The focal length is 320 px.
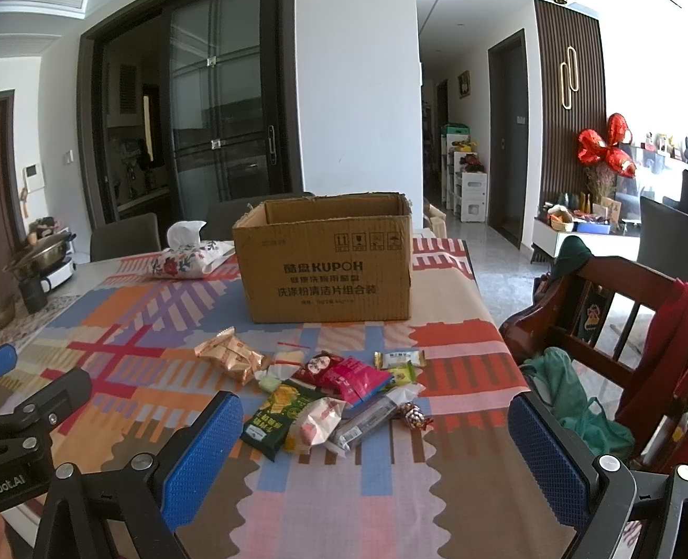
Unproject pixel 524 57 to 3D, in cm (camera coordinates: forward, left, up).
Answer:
(197.5, -147.9, 196.6)

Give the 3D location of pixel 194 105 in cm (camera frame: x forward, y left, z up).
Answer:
(149.4, 86.6, 98.6)

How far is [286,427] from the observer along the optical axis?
26.8 centimetres

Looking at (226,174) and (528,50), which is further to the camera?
(528,50)

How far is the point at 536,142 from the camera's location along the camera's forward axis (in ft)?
6.86

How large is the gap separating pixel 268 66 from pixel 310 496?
1777 mm

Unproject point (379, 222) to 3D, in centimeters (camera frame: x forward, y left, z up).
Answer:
(37.4, -4.1, 6.7)

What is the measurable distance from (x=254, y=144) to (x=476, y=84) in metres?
3.07

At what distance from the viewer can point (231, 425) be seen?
0.10 metres

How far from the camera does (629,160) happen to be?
1.59 meters

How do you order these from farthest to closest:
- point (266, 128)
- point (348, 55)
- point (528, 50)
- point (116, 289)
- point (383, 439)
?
point (528, 50)
point (266, 128)
point (348, 55)
point (116, 289)
point (383, 439)

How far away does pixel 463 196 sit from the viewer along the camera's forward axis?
3445 mm

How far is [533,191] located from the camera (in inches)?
89.16

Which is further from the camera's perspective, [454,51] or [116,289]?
[454,51]

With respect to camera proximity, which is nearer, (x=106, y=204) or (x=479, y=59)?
(x=106, y=204)

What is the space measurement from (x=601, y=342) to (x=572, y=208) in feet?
3.95

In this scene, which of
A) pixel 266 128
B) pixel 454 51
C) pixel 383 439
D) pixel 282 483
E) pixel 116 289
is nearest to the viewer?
pixel 282 483

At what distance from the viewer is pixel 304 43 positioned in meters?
1.25

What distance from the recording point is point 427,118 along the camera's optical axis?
4.54 m

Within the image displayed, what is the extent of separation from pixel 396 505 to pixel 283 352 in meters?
0.22

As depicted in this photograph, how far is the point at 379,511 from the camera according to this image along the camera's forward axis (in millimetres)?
194

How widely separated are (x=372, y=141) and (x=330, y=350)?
51.54 inches

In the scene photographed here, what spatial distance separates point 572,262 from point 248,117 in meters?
1.63
